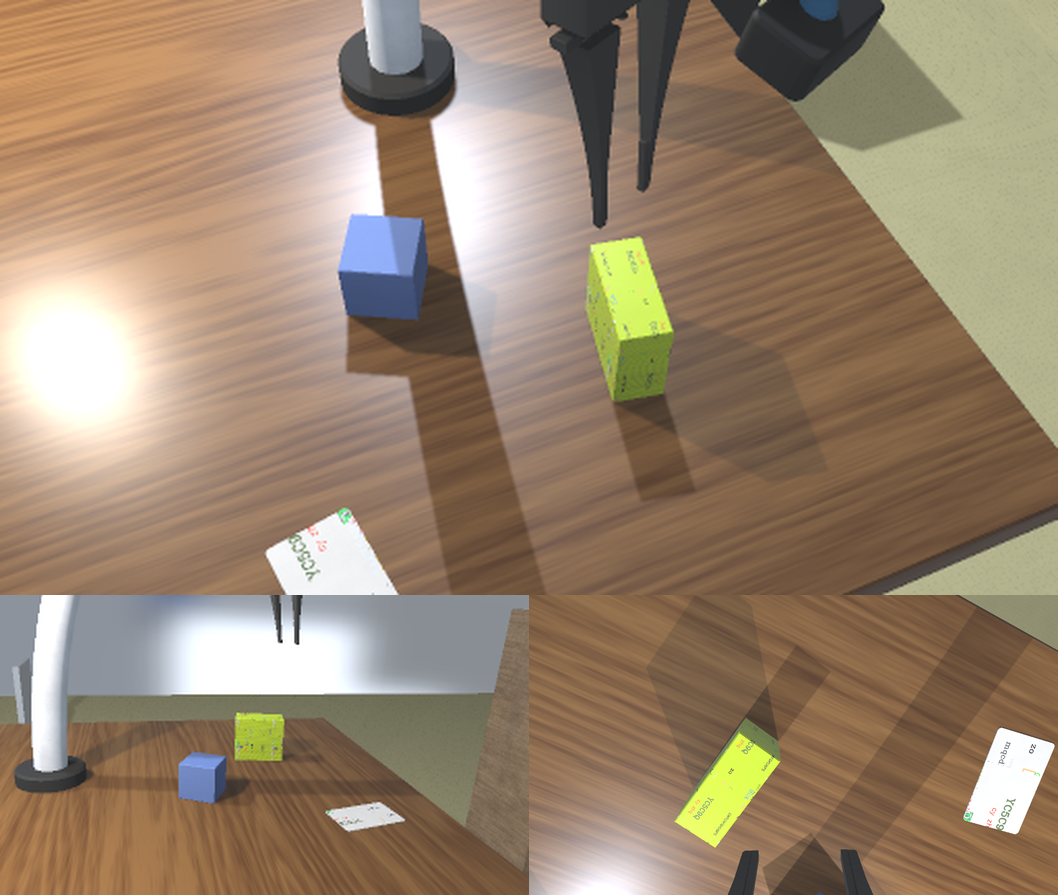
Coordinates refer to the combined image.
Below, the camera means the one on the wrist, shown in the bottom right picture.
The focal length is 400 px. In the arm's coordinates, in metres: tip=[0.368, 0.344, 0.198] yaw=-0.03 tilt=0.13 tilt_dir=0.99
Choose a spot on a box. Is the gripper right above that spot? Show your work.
Box: pixel (730, 783)
Spot straight below the gripper: (783, 748)
Error right in the picture ≈ -0.037 m
Error up in the picture ≈ -0.008 m
Picture right, in the arm's axes = (cos(yaw), sin(yaw)) = (cos(-0.03), sin(-0.03)) = (1.000, -0.030)
Picture up, in the arm's axes = (-sin(yaw), cos(yaw)) = (0.030, 1.000)
Move = error right × picture right + error up × picture up = -0.037 × (1.000, -0.030) + (-0.008) × (0.030, 1.000) = (-0.037, -0.007) m
New position = tip + move = (0.368, 0.344) + (-0.037, -0.007) = (0.331, 0.337) m
Distance to move = √((-0.037)² + (-0.007)²) = 0.038 m
Lined up (within 0.02 m)? 0.038 ≥ 0.02, so no
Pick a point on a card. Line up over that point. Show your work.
Card: pixel (1008, 780)
Spot straight below the gripper: (783, 748)
Error right in the picture ≈ 0.195 m
Error up in the picture ≈ -0.034 m
Picture right, in the arm's axes = (cos(yaw), sin(yaw)) = (cos(-0.03), sin(-0.03)) = (1.000, -0.030)
Picture up, in the arm's axes = (-sin(yaw), cos(yaw)) = (0.030, 1.000)
Move = error right × picture right + error up × picture up = 0.195 × (1.000, -0.030) + (-0.034) × (0.030, 1.000) = (0.194, -0.040) m
New position = tip + move = (0.368, 0.344) + (0.194, -0.040) = (0.562, 0.304) m
Distance to move = √(0.194² + (-0.040)²) = 0.198 m
Already lined up (within 0.02 m)? 0.198 ≥ 0.02, so no
